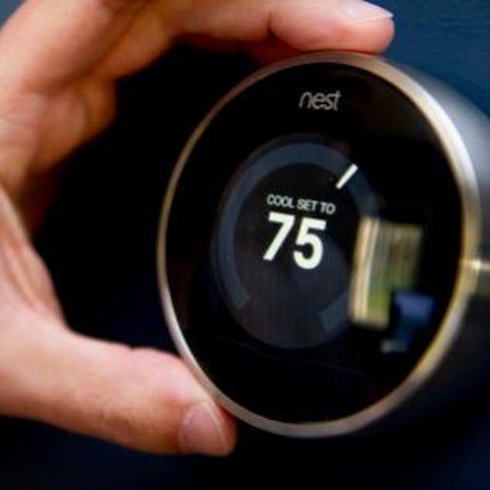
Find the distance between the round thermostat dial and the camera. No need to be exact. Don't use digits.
Twenty-seven centimetres.
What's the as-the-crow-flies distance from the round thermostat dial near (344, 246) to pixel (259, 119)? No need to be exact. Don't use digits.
Four centimetres.
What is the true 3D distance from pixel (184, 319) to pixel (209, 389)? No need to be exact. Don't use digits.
Two centimetres.
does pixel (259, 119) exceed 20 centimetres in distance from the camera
Yes.
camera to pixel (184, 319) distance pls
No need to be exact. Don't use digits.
Thirty centimetres.
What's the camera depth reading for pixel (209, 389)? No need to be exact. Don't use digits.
Twenty-nine centimetres.
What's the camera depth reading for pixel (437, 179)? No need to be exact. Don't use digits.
Twenty-six centimetres.
